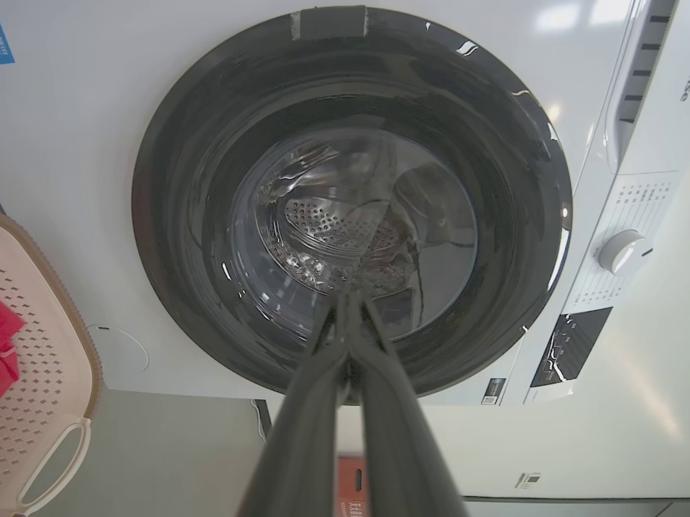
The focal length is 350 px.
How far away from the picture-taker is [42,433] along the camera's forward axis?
0.43 meters

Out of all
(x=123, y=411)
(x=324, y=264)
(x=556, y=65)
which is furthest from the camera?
(x=123, y=411)

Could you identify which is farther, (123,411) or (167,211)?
(123,411)

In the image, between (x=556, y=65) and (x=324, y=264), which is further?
(x=324, y=264)

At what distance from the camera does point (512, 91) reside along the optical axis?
1.162 feet

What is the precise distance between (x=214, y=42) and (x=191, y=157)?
0.12 m

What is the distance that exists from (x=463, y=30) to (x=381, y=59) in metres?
0.09

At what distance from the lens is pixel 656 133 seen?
0.41 meters

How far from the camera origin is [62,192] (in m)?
0.48

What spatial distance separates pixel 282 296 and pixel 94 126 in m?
0.32

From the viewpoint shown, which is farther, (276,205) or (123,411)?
(123,411)

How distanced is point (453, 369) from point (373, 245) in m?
0.21

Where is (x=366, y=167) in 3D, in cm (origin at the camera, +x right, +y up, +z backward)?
(2.8, 11.5, -45.2)

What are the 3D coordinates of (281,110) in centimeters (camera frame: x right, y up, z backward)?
(-6.9, 16.0, -39.0)

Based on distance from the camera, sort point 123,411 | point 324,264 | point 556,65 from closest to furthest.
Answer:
point 556,65 → point 324,264 → point 123,411

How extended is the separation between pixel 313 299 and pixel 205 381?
276 mm

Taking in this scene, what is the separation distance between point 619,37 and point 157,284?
24.44 inches

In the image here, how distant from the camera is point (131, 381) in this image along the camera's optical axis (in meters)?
0.66

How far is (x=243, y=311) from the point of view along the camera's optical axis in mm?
522

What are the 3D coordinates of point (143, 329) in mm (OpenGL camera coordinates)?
(-336, -118, -588)

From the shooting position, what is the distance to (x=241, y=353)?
0.54 metres

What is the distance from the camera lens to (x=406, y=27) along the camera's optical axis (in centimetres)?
34.2

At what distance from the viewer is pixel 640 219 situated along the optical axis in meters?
0.46
